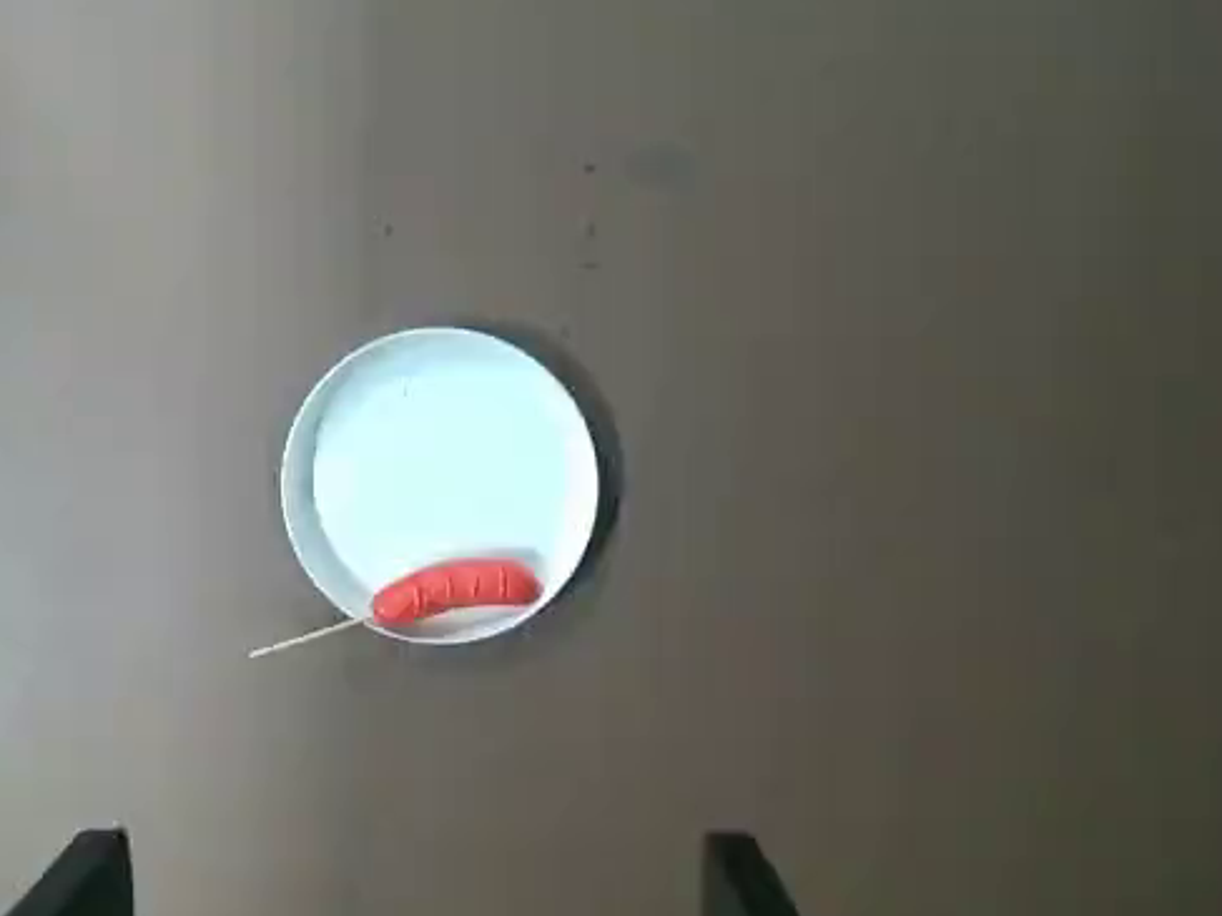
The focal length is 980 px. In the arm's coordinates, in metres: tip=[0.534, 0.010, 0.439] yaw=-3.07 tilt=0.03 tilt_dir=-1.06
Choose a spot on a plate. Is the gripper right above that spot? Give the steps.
Plate: at (442, 432)
Where the gripper would land: (475, 528)
Error right in the picture: about -0.019 m
Error up in the picture: about 0.058 m
Picture right, in the arm's axes = (cos(yaw), sin(yaw)) = (cos(-3.07), sin(-3.07)) = (-0.997, -0.072)
Picture up, in the arm's axes = (-sin(yaw), cos(yaw)) = (0.072, -0.997)
Move = error right * picture right + error up * picture up = -0.019 * (-0.997, -0.072) + 0.058 * (0.072, -0.997) = (0.023, -0.056) m
Goal = tip + move = (0.534, 0.010) + (0.023, -0.056) = (0.557, -0.046) m
Length of the move = sqrt(0.023^2 + (-0.056)^2) = 0.061 m
Lined up (within 0.02 m)? 0.061 >= 0.02, so no
